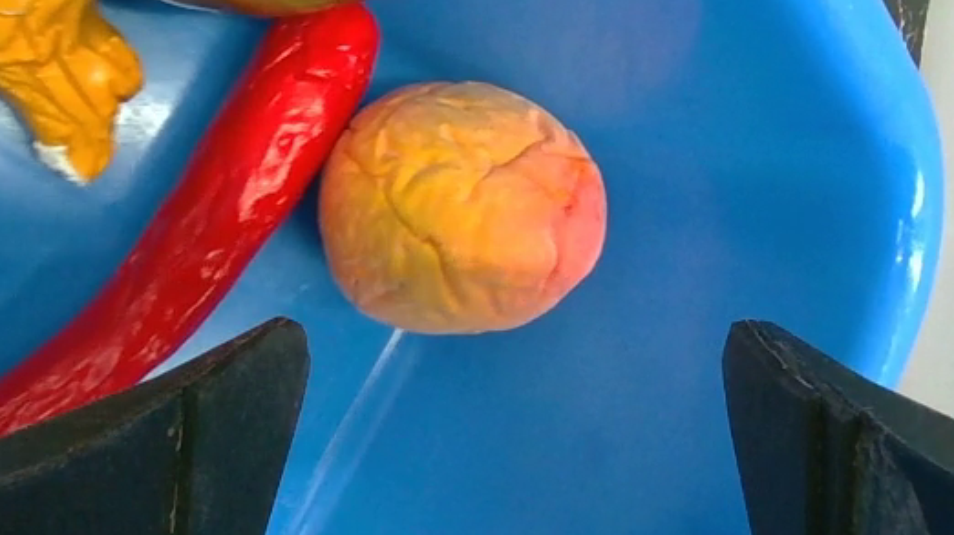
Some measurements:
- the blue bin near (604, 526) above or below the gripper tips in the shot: below
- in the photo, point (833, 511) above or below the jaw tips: below
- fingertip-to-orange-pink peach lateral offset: left 1.1cm
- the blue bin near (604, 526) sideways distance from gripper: right 1.9cm
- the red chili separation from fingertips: 7.0cm
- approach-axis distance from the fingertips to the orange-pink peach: 3.2cm
